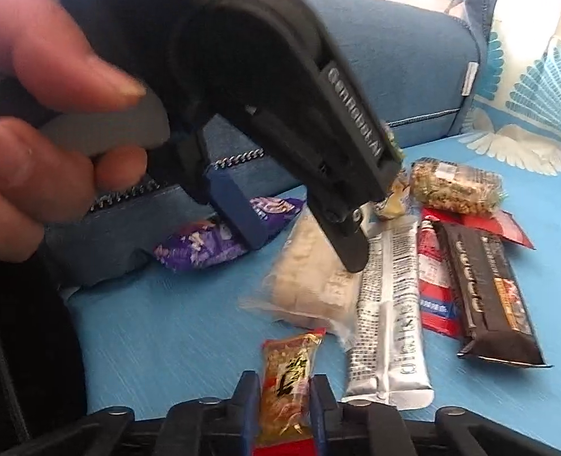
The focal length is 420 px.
1. Need the farther of pixel <496, 150> and pixel <192, 184> from the camera.
pixel <496, 150>
2. please estimate depth for the rice bar seen at <318, 279>
Answer in inches. No need to be exact.
approx. 8 inches
3. Quick one: depth of pixel <253, 117>? Answer in inches. No need to be exact.
approx. 6 inches
